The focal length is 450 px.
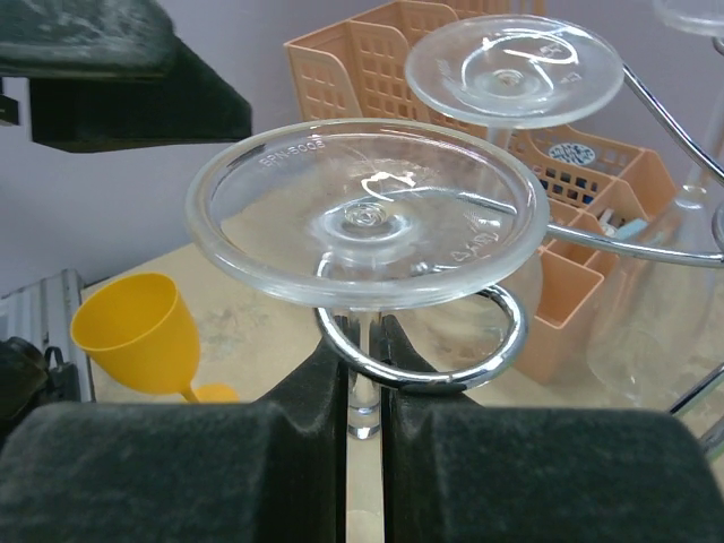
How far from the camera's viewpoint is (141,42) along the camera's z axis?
0.287ft

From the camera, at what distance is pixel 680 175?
0.56 meters

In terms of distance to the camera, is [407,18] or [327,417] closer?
[327,417]

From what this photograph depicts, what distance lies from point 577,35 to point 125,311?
14.98 inches

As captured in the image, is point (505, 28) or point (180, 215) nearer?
point (505, 28)

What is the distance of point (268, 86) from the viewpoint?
651 millimetres

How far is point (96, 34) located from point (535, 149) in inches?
22.69

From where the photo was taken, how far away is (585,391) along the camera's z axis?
42.6cm

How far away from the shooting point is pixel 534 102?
5.31 inches

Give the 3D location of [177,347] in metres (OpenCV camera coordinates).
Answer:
(-0.154, 0.056, 0.355)

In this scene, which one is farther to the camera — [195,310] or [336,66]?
[195,310]

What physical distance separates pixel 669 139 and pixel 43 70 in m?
0.65

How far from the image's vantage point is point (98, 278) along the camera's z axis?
684 mm

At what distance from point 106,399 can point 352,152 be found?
500 millimetres

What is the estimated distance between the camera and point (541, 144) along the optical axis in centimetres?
62.6

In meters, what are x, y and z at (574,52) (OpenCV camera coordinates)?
(0.068, -0.074, 0.145)

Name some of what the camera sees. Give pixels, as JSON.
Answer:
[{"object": "rack", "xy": [437, 378]}, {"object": "clear wine glass", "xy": [362, 213]}]

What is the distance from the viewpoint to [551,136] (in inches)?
24.44
